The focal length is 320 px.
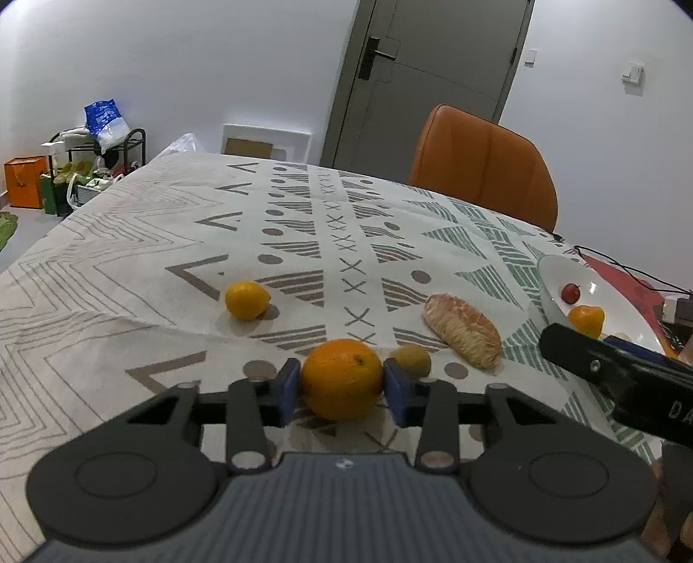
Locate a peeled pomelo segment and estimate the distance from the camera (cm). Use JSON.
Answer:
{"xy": [461, 331], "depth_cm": 21.7}

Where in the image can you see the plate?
(550, 277)

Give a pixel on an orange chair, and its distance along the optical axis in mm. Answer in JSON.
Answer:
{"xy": [483, 166], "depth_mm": 737}

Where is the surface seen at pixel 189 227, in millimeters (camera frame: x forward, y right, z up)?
(256, -136, 54)

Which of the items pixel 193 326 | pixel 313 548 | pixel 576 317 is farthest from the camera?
pixel 576 317

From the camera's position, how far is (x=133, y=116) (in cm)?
130.0

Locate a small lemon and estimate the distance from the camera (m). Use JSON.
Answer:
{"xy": [246, 299], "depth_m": 0.187}

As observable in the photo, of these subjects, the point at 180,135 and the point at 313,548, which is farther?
the point at 180,135

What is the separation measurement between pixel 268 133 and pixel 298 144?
0.539ft

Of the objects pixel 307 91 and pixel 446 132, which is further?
pixel 307 91

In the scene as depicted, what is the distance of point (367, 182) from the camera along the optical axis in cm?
45.7

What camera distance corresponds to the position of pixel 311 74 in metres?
1.32

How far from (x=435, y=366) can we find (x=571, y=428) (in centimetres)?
14.1

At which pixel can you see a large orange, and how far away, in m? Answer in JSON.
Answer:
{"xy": [341, 377], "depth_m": 0.129}

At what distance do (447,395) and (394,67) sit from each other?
1.67m

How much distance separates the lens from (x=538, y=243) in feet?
1.45

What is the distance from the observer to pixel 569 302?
0.31 metres

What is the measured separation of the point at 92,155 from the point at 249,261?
185.8 cm

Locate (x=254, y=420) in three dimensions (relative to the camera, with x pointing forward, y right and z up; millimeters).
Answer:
(76, -23, -34)

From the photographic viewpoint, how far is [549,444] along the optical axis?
2.23 inches

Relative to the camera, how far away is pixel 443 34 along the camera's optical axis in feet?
3.89

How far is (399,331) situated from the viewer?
0.722 feet

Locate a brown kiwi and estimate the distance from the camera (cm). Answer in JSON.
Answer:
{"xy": [410, 360], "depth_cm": 17.3}
